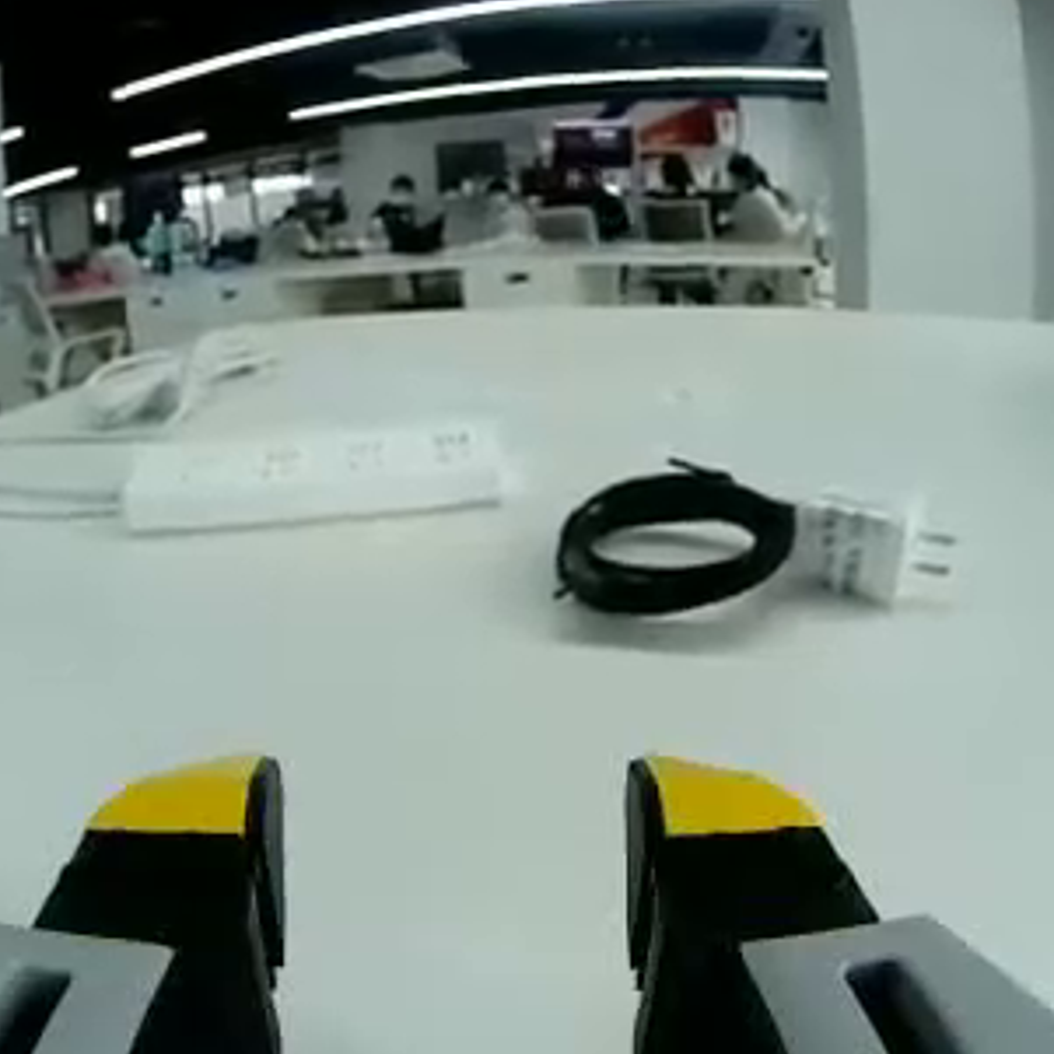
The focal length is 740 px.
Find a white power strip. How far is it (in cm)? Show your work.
Location: (404, 467)
Edges: (125, 490), (503, 464)
Size in the image = sqrt((503 - 125)^2 + (490 - 464)^2) = 379 px
Real size: about 20.2 cm
Distance from the camera = focal length * real size / size in the image = 740 * 20.2 / 379 = 39.4 cm
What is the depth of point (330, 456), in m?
0.384
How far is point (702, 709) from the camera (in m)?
0.205
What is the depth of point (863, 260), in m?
2.356
